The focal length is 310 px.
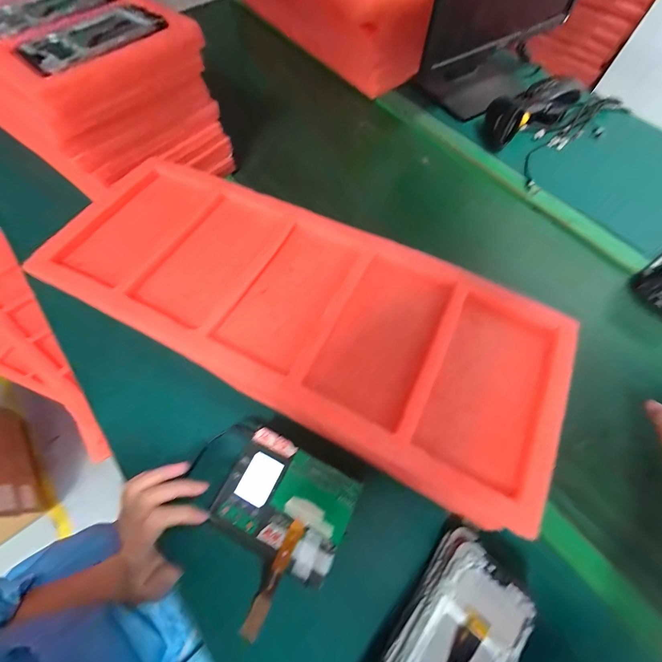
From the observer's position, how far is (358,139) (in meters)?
0.594

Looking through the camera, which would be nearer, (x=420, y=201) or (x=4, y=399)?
(x=420, y=201)

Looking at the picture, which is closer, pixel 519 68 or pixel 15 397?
pixel 519 68

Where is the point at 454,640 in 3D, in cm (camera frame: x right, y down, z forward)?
(10.3, 25.8, 26.1)

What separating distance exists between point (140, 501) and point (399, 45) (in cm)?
79.5

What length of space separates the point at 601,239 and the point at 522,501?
1.506 feet

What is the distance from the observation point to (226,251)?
1.159ft

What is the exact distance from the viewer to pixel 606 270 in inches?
18.71

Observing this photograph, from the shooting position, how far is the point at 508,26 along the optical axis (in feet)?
1.817

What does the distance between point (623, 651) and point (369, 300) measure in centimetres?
39.3

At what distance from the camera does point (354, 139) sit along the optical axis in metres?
0.594

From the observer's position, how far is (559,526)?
36.4cm

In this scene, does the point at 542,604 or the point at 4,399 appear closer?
the point at 542,604

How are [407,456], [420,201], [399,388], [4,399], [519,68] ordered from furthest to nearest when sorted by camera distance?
[4,399] → [519,68] → [420,201] → [399,388] → [407,456]

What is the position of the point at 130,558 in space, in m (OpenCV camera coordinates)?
(-0.180, 0.205, 0.281)

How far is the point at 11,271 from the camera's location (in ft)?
2.230

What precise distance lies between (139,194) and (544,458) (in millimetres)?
518

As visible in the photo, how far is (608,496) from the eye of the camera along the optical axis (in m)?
0.348

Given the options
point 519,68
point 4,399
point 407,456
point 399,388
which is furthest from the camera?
point 4,399

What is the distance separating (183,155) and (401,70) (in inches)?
17.89

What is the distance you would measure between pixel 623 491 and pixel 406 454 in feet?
0.912

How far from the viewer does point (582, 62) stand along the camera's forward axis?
114.4 cm

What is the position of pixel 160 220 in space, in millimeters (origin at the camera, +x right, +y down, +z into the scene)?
(-200, -129, 366)
